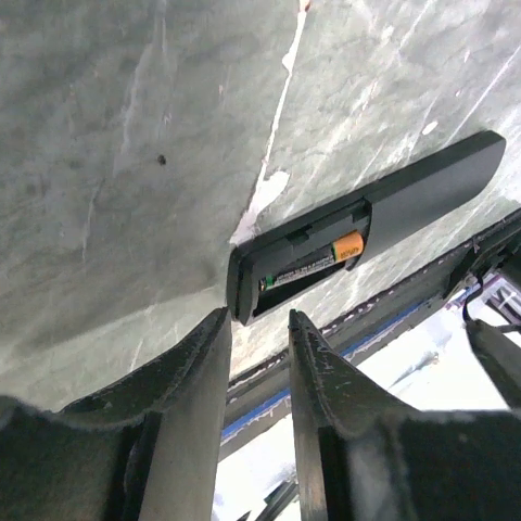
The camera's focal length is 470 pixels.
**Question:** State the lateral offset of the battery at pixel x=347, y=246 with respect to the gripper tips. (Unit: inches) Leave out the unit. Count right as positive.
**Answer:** 1.2

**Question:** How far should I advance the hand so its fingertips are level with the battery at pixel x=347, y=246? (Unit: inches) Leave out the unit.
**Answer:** 1.3

